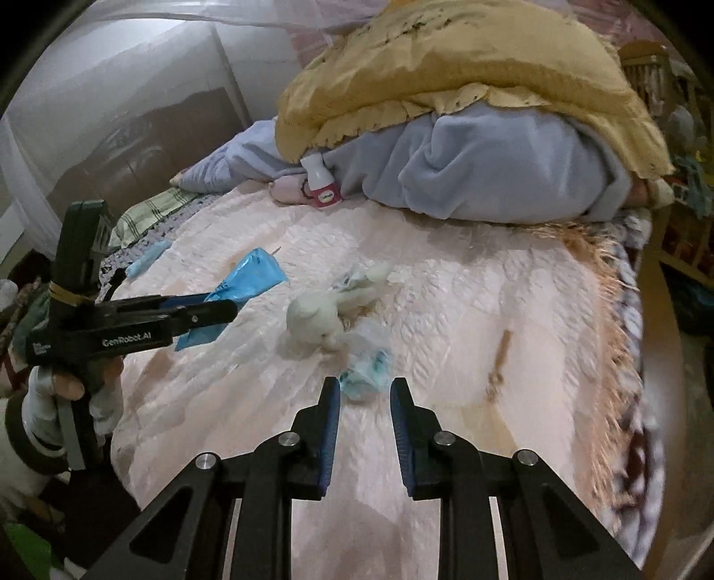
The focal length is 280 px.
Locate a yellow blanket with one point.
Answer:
(446, 67)

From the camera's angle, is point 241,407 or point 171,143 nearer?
point 241,407

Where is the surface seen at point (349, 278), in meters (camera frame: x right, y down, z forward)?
(-0.009, -0.034, 0.251)

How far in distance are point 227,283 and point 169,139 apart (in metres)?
1.82

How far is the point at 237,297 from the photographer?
0.663 feet

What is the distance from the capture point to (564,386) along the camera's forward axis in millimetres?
145

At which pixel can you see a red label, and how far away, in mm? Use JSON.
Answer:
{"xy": [325, 196], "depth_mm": 466}

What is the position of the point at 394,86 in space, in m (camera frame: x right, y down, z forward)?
(0.047, -0.307, 0.270)

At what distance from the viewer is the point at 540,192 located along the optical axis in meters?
0.20

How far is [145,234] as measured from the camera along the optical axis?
0.99 m

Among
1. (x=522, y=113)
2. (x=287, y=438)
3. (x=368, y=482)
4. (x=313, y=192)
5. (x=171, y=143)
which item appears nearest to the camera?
(x=287, y=438)

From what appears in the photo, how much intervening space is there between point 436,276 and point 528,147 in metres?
0.16

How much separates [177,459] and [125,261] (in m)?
1.05

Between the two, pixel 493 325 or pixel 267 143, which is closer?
pixel 493 325

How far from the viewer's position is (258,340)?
0.29 meters

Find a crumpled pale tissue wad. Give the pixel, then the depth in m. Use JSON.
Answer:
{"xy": [321, 319], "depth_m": 0.230}

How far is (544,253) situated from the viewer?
0.731 feet

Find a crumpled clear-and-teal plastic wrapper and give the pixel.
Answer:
[368,366]

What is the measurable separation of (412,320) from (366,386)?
7.5 centimetres

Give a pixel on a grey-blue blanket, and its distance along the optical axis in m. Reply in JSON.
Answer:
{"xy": [491, 165], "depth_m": 0.206}

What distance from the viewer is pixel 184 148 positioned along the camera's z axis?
127.6 cm

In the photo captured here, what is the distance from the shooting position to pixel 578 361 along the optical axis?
149 mm
